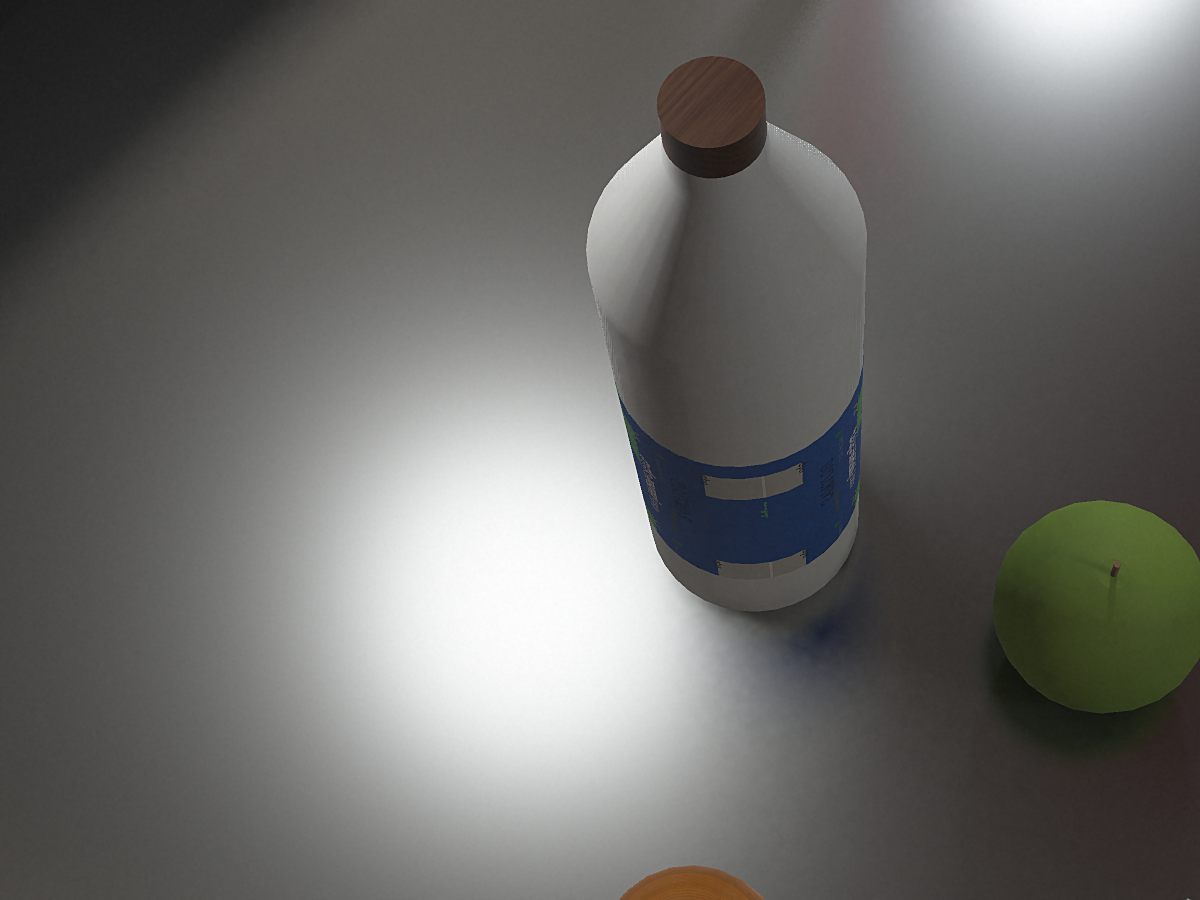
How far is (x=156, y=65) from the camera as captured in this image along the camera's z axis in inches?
37.11

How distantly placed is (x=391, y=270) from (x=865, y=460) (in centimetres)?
23.5

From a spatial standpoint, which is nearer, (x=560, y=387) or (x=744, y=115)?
(x=744, y=115)

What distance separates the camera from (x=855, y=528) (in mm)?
796

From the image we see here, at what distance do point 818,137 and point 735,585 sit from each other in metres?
0.23

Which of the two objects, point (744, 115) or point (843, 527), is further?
point (843, 527)

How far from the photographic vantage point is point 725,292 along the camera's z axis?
0.57 meters

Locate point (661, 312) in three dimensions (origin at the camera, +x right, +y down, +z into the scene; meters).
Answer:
(0.019, -0.041, 0.580)

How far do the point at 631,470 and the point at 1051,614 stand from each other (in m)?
0.20

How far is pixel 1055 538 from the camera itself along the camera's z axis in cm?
72.4

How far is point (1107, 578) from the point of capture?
2.324ft

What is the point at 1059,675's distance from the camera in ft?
2.36

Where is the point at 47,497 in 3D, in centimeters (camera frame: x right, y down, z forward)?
(-24.6, 2.1, 85.5)

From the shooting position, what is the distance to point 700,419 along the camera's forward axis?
62.4cm

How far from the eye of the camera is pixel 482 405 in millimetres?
849

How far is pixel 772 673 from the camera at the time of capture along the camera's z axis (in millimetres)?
786

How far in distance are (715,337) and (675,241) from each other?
0.112 feet

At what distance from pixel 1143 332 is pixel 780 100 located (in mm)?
199

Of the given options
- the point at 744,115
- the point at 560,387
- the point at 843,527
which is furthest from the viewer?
the point at 560,387

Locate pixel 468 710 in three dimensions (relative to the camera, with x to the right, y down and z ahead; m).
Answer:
(-0.054, 0.108, 0.794)

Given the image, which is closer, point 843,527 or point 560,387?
point 843,527

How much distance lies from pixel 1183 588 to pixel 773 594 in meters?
0.16

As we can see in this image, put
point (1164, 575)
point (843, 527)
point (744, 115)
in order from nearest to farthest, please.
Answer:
point (744, 115) < point (1164, 575) < point (843, 527)
